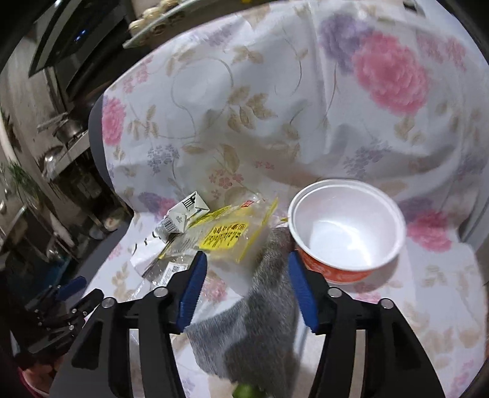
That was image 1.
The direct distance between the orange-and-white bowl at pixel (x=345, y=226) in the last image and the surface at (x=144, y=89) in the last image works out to 40.2 centimeters.
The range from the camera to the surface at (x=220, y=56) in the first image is 18.1 centimeters.
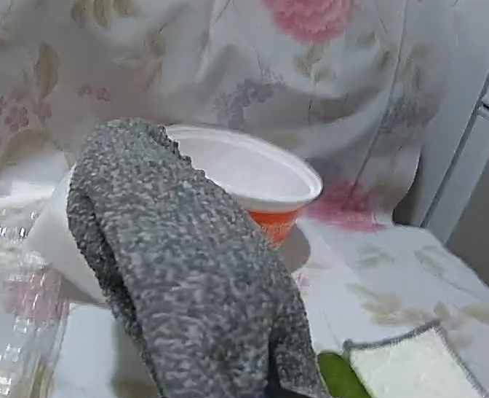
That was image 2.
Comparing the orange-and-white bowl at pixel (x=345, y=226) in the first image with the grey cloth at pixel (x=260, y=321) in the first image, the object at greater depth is the orange-and-white bowl.
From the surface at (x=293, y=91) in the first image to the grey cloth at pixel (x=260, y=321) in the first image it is 24.5 centimeters.
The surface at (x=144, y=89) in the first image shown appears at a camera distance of 23.7 centimeters.
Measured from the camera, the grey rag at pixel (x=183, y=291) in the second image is 9.8 centimeters away.
